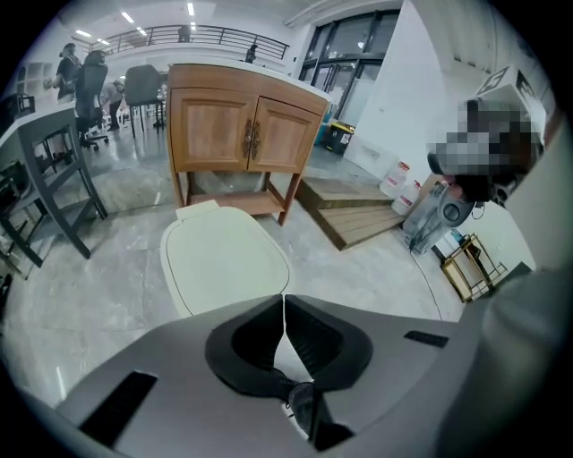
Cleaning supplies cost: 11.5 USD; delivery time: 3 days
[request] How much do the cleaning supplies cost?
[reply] 11.5 USD
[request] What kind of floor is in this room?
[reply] The floor is made of shiny grey tiles.
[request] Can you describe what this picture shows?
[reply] A black and grey gripper points at a pale, rounded board in front of a brown wooden cabinet, with chairs and people in the background of a bright indoor space.
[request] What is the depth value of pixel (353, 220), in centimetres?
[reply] 107.6
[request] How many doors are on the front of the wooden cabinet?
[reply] The cabinet has two doors on its front.
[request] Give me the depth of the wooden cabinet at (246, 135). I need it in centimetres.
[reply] 41.4
